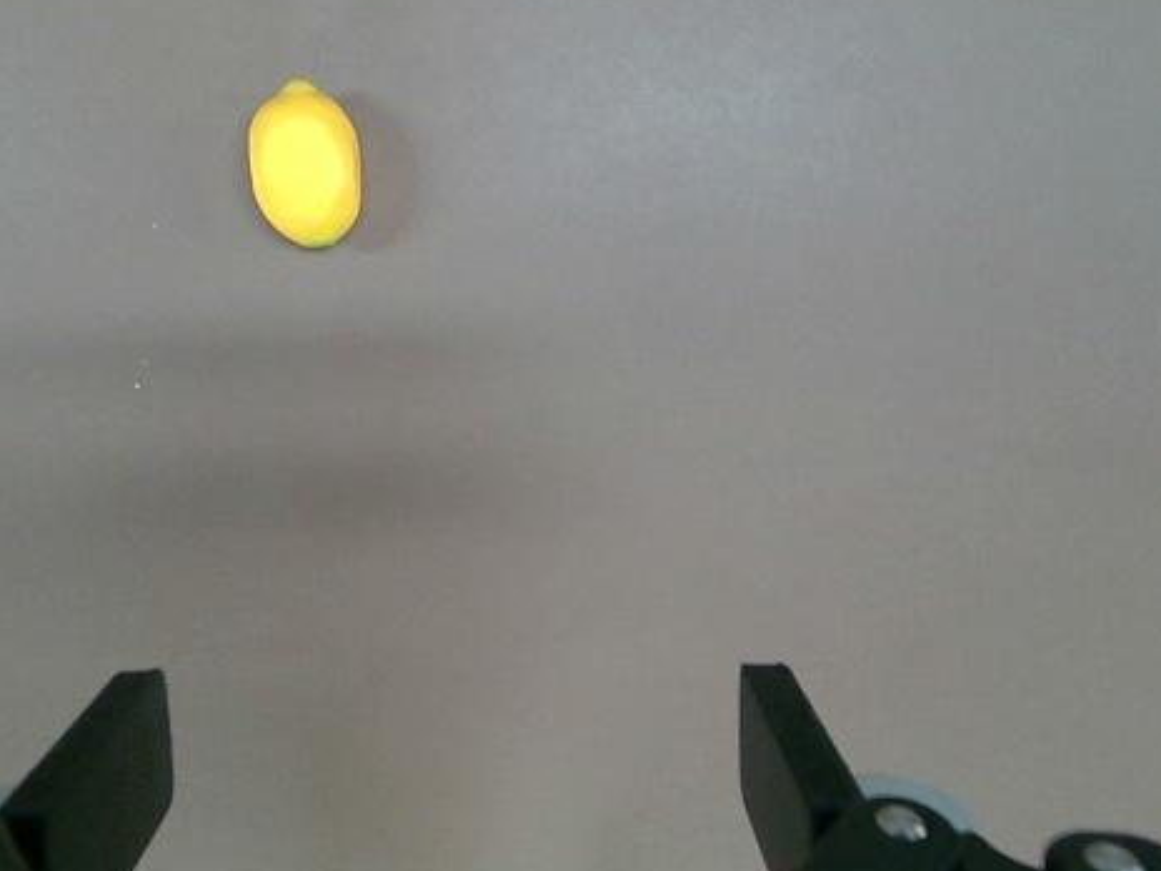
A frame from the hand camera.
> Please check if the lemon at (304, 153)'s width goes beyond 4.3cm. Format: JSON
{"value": true}
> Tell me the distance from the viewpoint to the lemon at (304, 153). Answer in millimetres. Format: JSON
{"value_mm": 511}
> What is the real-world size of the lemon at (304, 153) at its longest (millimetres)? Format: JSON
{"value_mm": 89}
